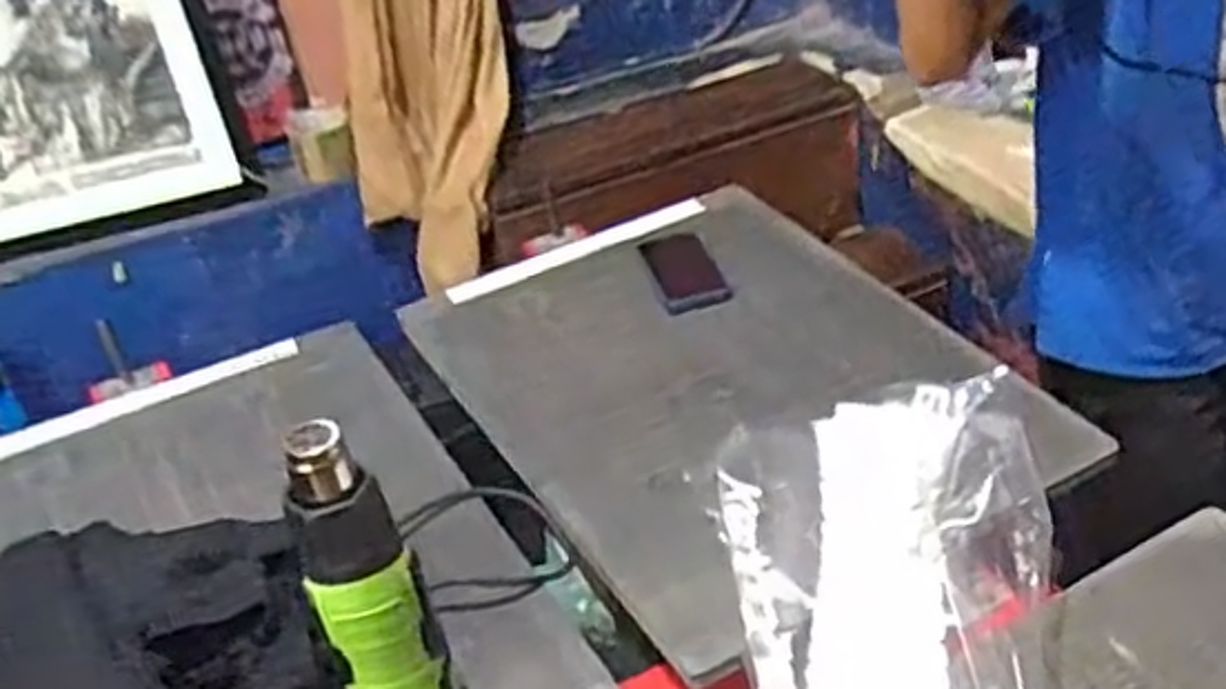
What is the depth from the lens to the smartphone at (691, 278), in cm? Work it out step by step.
Edge pixels: (667, 235), (703, 308)
Physical size parallel to the image plane ≈ 9.2 cm
Size in pixels = √((703 - 667)² + (308 - 235)²) = 81 px
Focal length ≈ 1230 px
Distance = focal length × physical size / size in pixels = 1230 × 9.2 / 81 = 139.7 cm
